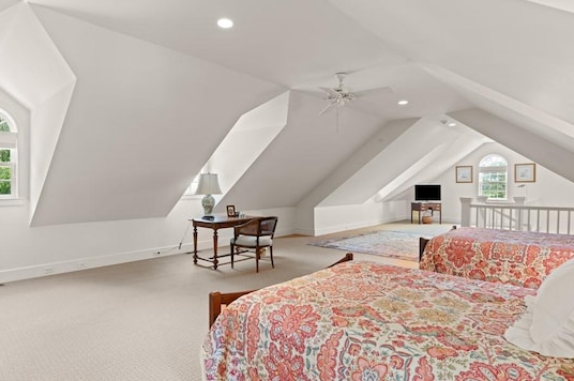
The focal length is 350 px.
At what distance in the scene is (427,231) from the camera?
873 centimetres

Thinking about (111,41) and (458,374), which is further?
(111,41)

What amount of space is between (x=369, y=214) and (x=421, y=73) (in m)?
6.25

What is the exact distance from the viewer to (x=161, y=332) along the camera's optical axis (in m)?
2.82

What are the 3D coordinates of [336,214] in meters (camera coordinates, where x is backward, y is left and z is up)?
(-8.66, -1.21, -0.58)

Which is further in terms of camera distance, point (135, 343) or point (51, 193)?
point (51, 193)

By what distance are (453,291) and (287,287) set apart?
93 centimetres

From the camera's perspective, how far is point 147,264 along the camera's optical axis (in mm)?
5065

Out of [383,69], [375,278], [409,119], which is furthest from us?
[409,119]

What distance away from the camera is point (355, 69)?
152 inches

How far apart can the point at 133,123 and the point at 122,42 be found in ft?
3.47

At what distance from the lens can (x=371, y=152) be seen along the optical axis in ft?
23.1

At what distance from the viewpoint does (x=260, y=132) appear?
221 inches

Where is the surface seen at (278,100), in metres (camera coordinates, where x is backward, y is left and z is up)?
(-5.00, 0.12, 1.31)

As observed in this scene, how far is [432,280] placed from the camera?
2.22 meters

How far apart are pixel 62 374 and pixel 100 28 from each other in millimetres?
2596

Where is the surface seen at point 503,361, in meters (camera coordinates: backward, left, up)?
(-1.26, -0.75, -0.59)

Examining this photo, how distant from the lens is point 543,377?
3.91ft

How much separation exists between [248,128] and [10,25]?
3.54 meters

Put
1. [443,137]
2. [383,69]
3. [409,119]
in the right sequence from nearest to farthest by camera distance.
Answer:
[383,69], [409,119], [443,137]

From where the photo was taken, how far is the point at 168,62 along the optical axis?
3.36 m

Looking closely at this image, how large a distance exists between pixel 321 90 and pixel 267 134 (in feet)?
3.94

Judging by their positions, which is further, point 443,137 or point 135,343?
point 443,137
